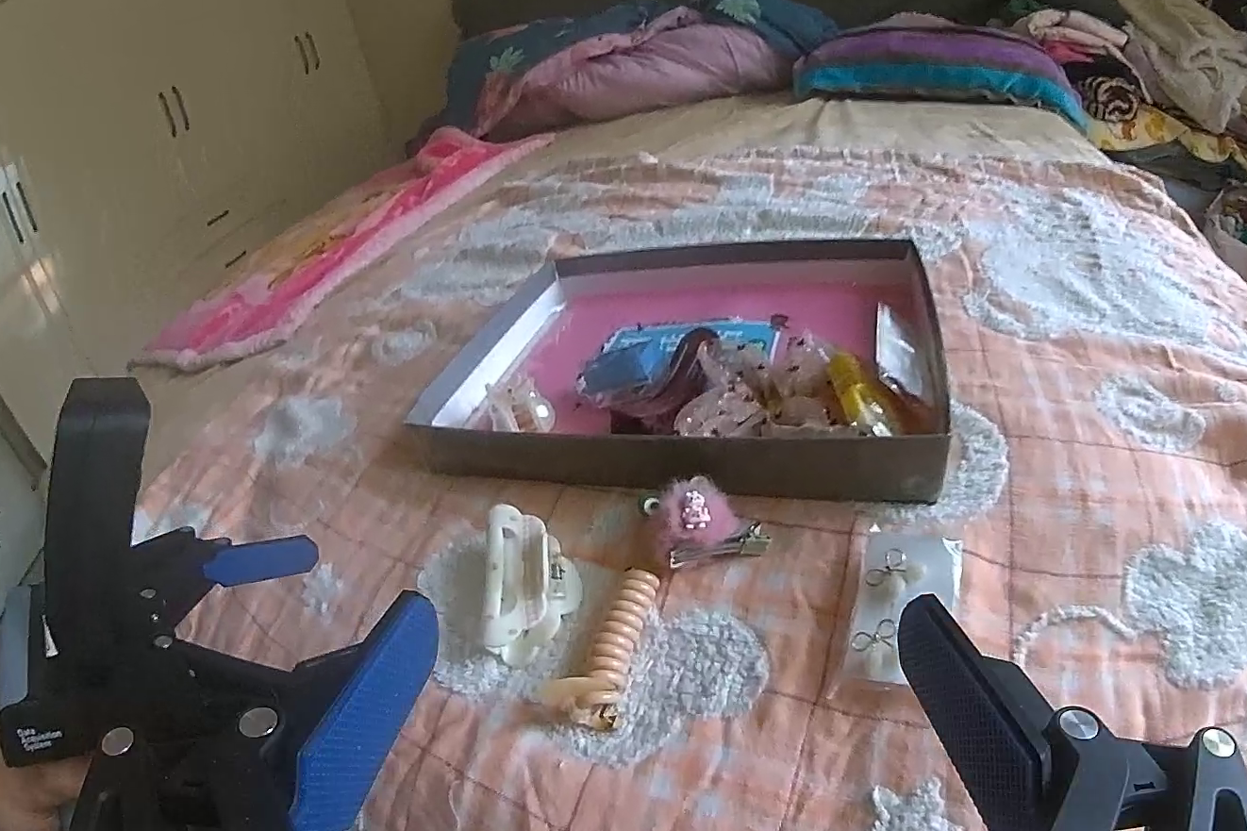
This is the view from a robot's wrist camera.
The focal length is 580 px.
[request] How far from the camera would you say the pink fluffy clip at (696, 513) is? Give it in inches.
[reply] about 10 inches
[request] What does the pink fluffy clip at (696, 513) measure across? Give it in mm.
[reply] about 32 millimeters
